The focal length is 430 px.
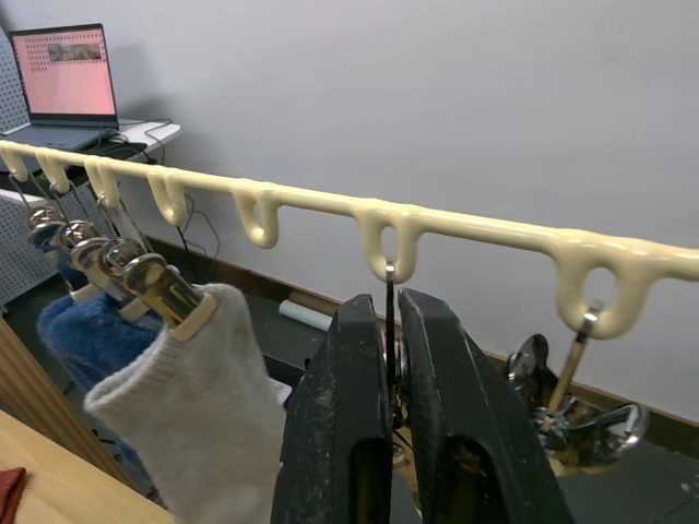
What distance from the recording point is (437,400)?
0.065 meters

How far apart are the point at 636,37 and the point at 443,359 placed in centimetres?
73.9

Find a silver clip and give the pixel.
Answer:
(391, 376)

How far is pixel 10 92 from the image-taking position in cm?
117.9

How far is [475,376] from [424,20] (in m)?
0.780

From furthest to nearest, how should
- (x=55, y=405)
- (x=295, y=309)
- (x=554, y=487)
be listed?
(x=295, y=309) > (x=55, y=405) > (x=554, y=487)

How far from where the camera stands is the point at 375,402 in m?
0.064

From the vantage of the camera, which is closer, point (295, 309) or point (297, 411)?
point (297, 411)

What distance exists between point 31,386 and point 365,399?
0.580m

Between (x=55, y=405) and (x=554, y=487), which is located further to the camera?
(x=55, y=405)

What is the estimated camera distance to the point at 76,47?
1000 mm

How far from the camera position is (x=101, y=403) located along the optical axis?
6.43 inches

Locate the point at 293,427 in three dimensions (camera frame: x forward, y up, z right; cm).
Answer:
(6.5, -2.6, -0.9)

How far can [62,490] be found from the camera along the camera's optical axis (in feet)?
1.026

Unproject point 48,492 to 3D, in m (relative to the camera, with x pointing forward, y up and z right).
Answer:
(0.312, -0.172, -0.222)

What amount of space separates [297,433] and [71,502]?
344 millimetres

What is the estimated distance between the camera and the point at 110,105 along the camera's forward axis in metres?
1.007

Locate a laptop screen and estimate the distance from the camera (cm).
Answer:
[66,74], 102.8 cm

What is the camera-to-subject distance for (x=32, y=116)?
1095 mm
